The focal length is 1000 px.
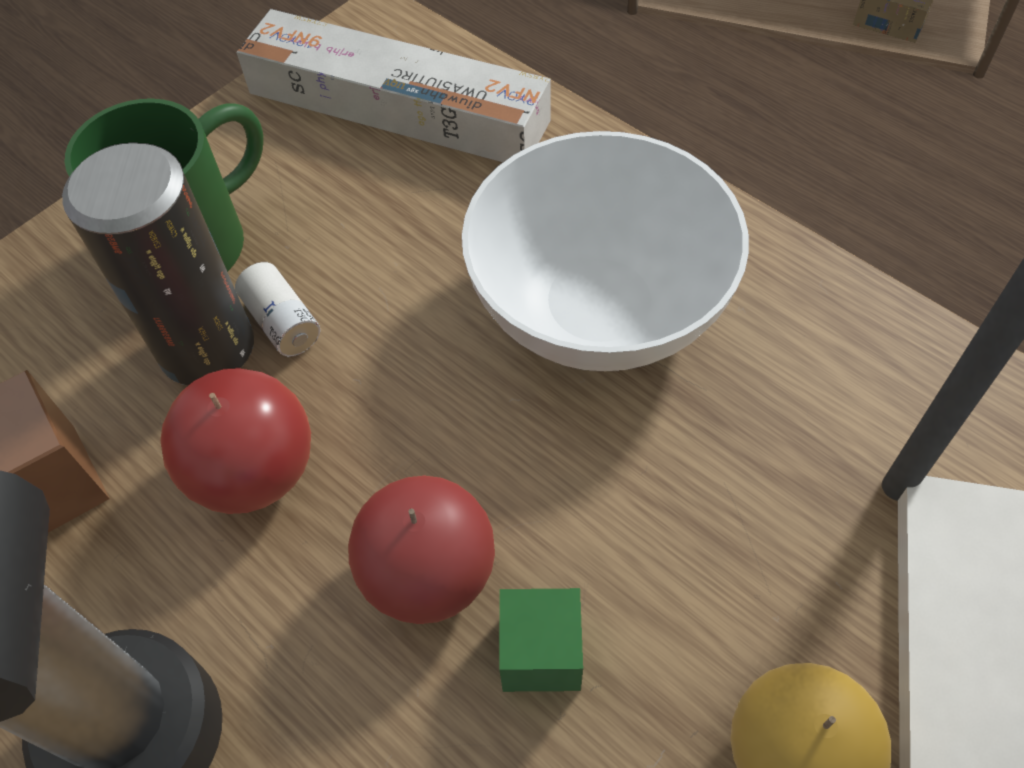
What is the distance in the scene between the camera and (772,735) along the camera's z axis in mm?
385

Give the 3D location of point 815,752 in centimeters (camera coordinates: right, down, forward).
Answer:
(11.5, 13.9, 37.7)

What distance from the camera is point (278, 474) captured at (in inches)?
18.26

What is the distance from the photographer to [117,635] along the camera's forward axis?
432 mm

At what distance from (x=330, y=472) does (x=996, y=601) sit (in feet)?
1.052

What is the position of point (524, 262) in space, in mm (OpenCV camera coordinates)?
(7, -68, 562)

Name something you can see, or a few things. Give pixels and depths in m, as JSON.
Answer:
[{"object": "bowl", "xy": [604, 249], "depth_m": 0.574}, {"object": "block", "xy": [540, 640], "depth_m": 0.424}]

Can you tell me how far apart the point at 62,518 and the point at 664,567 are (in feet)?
0.974

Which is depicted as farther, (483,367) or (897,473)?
(483,367)

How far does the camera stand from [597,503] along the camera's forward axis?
1.626ft

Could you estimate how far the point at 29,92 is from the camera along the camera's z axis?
200.0cm

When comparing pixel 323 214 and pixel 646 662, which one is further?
pixel 323 214

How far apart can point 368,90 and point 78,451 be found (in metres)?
0.276

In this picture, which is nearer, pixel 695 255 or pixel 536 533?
pixel 536 533

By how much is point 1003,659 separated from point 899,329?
0.611 ft

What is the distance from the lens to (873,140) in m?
1.857

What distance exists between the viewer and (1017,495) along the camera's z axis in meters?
0.474

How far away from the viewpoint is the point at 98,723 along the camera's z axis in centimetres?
36.5
